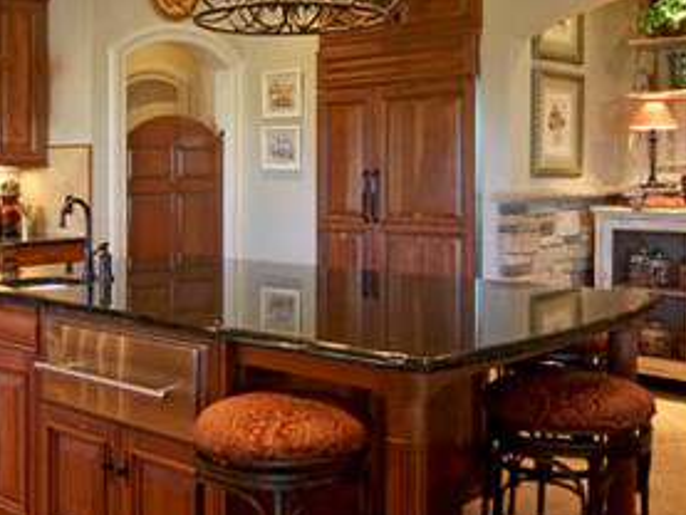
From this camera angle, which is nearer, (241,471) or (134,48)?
(241,471)

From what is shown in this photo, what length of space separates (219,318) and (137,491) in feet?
2.03

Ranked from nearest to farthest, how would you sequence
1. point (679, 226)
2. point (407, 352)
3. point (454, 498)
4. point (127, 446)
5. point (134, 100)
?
1. point (407, 352)
2. point (127, 446)
3. point (454, 498)
4. point (679, 226)
5. point (134, 100)

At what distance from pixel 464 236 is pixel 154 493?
123 inches

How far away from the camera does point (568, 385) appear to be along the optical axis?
2.58 meters

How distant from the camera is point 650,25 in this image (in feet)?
19.3

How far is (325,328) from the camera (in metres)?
2.42

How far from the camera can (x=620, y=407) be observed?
98.4 inches

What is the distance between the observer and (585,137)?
594 centimetres

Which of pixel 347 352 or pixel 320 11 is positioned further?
pixel 320 11

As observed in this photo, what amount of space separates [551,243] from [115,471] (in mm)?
3484

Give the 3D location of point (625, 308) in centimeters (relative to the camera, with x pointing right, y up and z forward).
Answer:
(84, -14, 283)

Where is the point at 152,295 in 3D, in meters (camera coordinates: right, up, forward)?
(-0.61, -0.12, 2.92)

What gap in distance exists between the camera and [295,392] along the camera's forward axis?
271 cm

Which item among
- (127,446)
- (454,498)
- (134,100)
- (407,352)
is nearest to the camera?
(407,352)

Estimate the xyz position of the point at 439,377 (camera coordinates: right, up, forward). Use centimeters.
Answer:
(22, -27, 216)

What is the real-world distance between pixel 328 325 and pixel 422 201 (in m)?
3.31

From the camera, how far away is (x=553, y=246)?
563 centimetres

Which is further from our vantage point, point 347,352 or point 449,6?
point 449,6

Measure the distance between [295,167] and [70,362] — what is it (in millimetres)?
3921

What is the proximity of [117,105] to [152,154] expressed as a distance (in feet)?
2.31

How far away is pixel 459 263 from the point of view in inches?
217

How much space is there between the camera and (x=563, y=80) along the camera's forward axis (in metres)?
5.71
